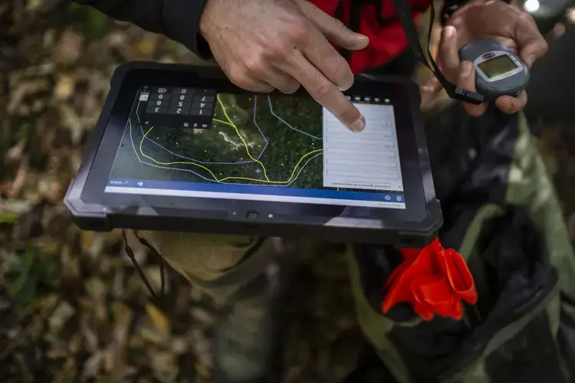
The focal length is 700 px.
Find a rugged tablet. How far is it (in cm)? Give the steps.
Position in the image: (255, 161)
Endpoints: (87, 152), (430, 173)
Apparent size = √((430 - 87)² + (173 - 152)²) = 344 px
Actual size ≈ 30.6 cm
Depth = focal length × actual size / apparent size = 700 × 30.6 / 344 = 62.3 cm
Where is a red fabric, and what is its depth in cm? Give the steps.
Position in the image: (432, 283)
Endpoints: (386, 282), (474, 284)
Apparent size = √((474 - 386)² + (284 - 282)²) = 88 px
Actual size ≈ 8.1 cm
Depth = focal length × actual size / apparent size = 700 × 8.1 / 88 = 64.4 cm
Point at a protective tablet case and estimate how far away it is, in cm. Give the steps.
Position in the image: (245, 224)
Endpoints: (77, 175), (438, 209)
Apparent size = √((438 - 77)² + (209 - 175)²) = 363 px
Actual size ≈ 30.6 cm
Depth = focal length × actual size / apparent size = 700 × 30.6 / 363 = 59.0 cm
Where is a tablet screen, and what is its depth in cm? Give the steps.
Position in the image: (257, 150)
Endpoints: (121, 141), (397, 159)
Apparent size = √((397 - 121)² + (159 - 141)²) = 277 px
Actual size ≈ 25.0 cm
Depth = focal length × actual size / apparent size = 700 × 25.0 / 277 = 63.2 cm
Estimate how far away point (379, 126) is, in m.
0.65
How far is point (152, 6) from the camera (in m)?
0.65
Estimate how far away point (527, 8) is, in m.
0.72
